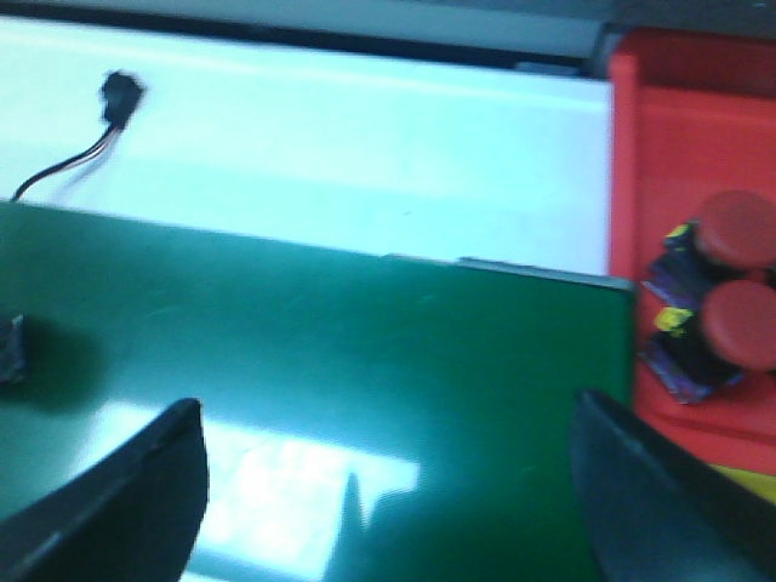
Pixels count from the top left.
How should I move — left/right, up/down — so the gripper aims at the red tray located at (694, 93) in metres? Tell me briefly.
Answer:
Slide 0.189 metres right and 0.046 metres up.
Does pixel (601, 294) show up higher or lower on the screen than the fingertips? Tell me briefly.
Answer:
In the shot, pixel (601, 294) appears higher than the fingertips.
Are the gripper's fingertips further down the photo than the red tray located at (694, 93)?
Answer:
Yes.
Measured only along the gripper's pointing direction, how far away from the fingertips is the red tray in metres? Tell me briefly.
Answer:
Approx. 0.297 metres.
